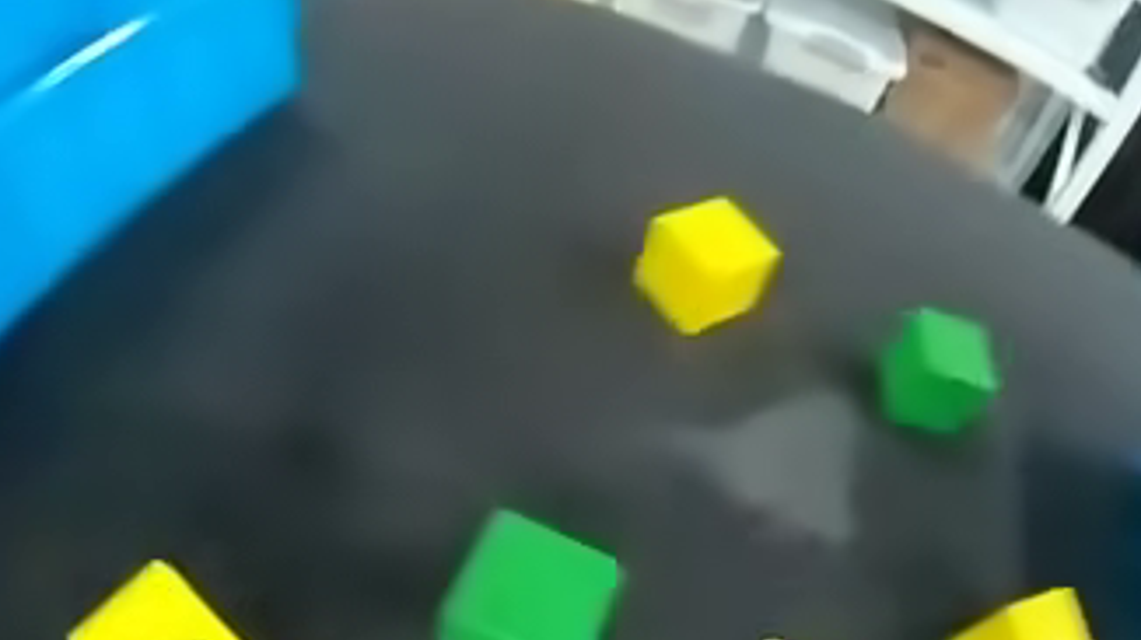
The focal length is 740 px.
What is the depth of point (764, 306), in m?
0.254
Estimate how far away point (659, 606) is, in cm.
18.5
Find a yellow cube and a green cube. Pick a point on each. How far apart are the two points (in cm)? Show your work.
Yellow cube: at (705, 264), depth: about 22.2 cm
Green cube: at (533, 596), depth: about 15.4 cm
Difference across the image: about 10.0 cm
Depth difference = 22.2 - 15.4 = 6.8 cm
Distance = sqrt(difference across the image^2 + depth difference^2) = sqrt(10.0^2 + 6.8^2) = 12.1 cm
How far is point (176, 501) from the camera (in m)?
0.184
